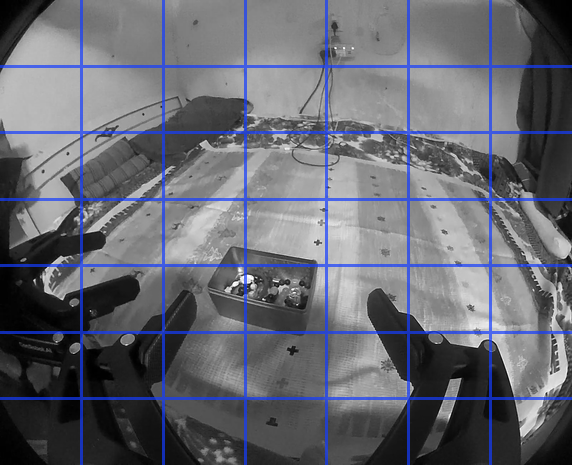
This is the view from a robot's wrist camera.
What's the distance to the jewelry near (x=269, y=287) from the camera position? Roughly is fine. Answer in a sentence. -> It's roughly 0.34 metres from the lens.
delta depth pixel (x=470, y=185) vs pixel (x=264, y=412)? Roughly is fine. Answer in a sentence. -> Depth difference is 0.47 metres.
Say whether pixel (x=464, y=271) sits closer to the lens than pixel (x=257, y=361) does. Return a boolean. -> False
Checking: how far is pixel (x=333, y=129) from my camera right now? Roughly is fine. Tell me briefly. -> Estimated at 0.95 metres.
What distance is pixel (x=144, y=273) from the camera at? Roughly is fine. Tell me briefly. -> 0.36 metres.
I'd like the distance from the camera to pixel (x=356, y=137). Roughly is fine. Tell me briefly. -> Around 0.89 metres.
